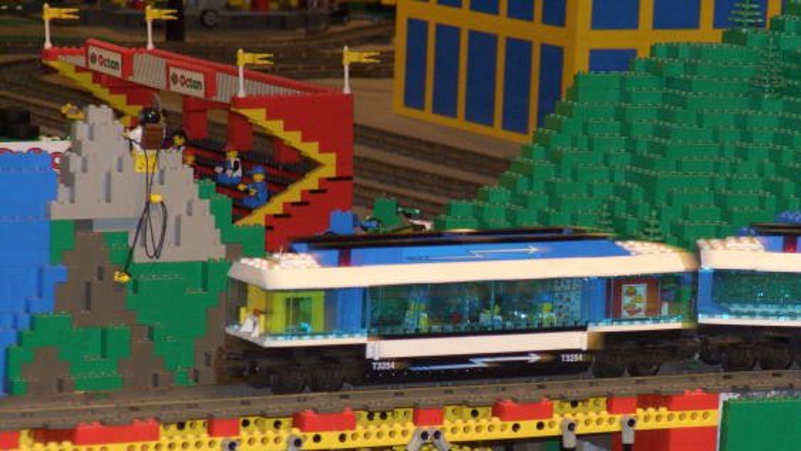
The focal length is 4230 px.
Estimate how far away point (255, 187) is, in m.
3.488
